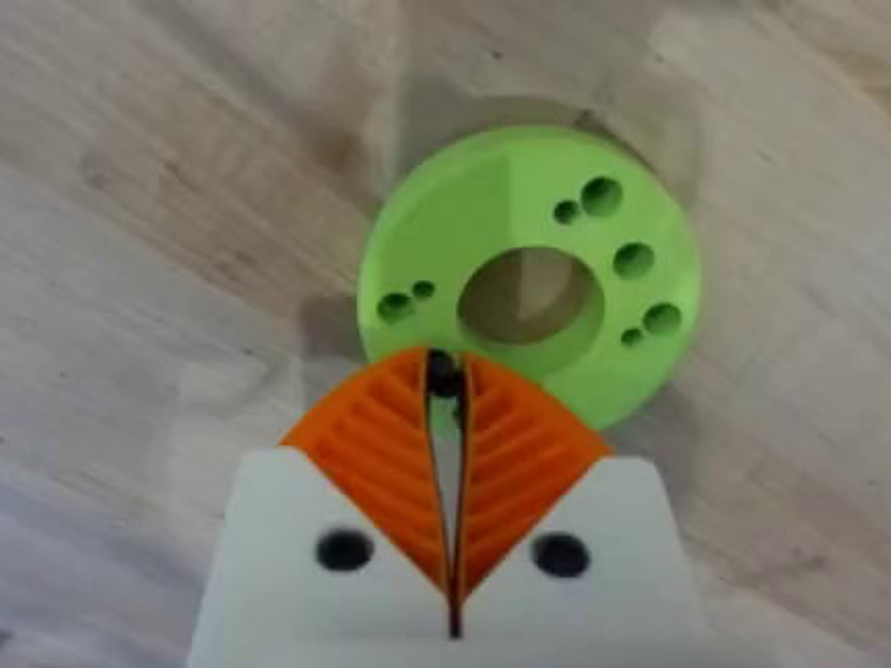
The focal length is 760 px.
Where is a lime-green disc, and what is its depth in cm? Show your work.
Location: (526, 186)
Edges: (380, 216), (698, 312)
Span in the image = √((698 − 380)² + (312 − 216)²) = 332 px
Physical span ≈ 8.6 cm
Distance = focal length × physical span ÷ span in the image = 760 × 8.6 ÷ 332 = 19.7 cm
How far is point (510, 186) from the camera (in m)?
0.179
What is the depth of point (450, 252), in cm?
18.6
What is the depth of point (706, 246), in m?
0.209
